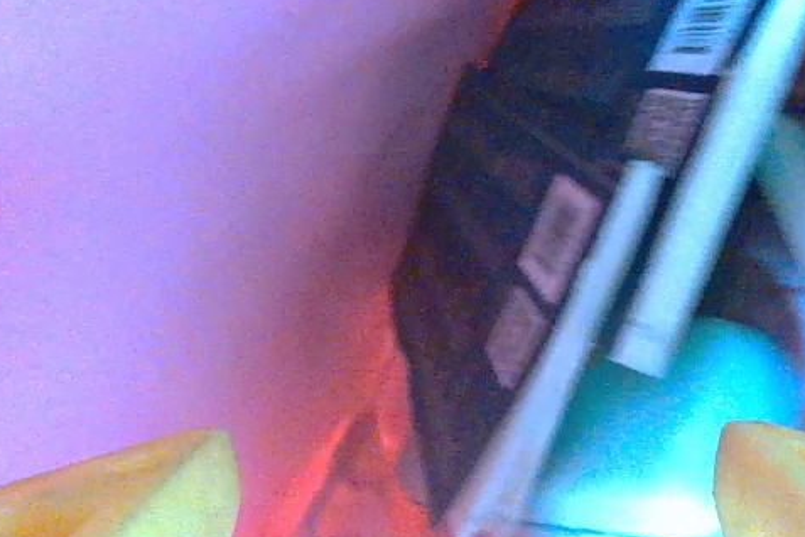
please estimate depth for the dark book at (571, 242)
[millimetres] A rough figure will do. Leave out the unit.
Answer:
200
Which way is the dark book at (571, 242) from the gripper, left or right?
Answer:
right
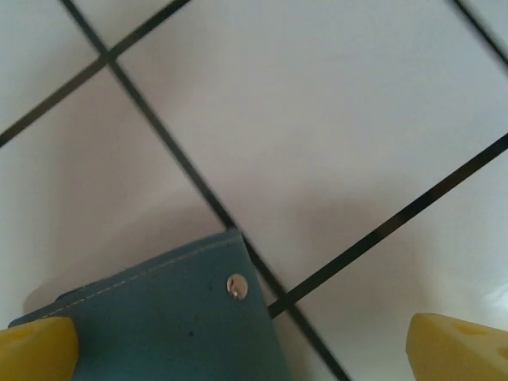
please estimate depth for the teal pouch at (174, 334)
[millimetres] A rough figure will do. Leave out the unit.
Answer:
94
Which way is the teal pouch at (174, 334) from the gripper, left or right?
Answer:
left
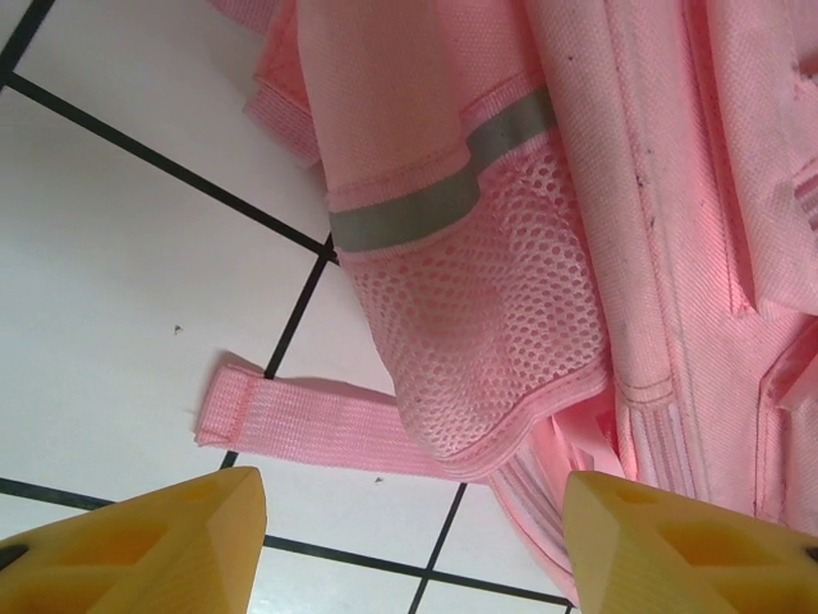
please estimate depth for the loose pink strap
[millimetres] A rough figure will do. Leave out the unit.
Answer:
184
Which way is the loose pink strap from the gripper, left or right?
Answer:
left
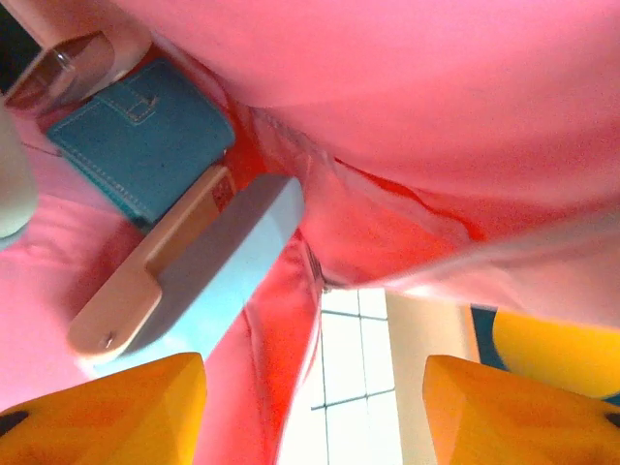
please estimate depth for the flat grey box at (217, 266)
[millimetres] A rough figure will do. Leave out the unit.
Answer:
189
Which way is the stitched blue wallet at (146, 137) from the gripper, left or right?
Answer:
left
